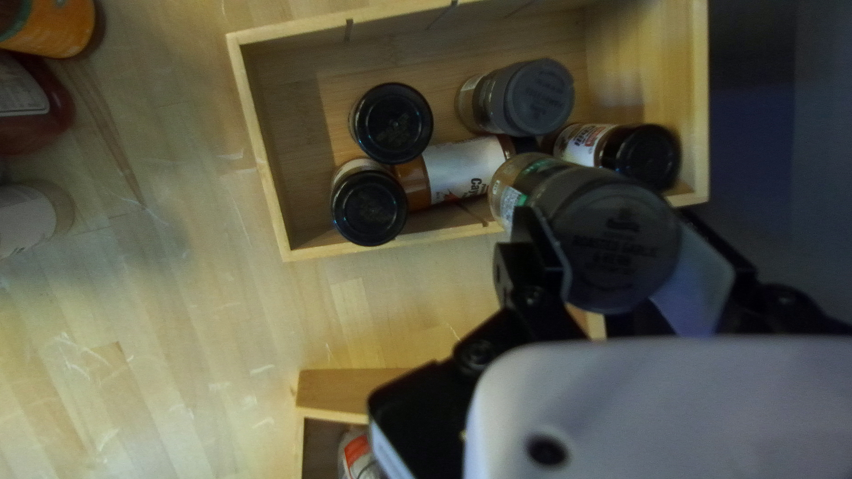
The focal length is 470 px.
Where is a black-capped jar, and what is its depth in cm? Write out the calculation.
Location: (513, 100)
Edge pixels: (509, 65), (521, 136)
Apparent size = sqrt((521 - 509)**2 + (136 - 65)**2) = 72 px
Real size ~ 4.1 cm
Distance = focal length * real size / apparent size = 470 * 4.1 / 72 = 26.8 cm
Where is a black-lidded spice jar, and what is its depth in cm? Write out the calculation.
Location: (392, 113)
Edge pixels: (364, 95), (421, 152)
Apparent size = sqrt((421 - 364)**2 + (152 - 95)**2) = 81 px
Real size ~ 4.4 cm
Distance = focal length * real size / apparent size = 470 * 4.4 / 81 = 25.5 cm
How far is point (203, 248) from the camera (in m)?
0.364
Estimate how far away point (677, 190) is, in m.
0.293
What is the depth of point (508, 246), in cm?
16.0
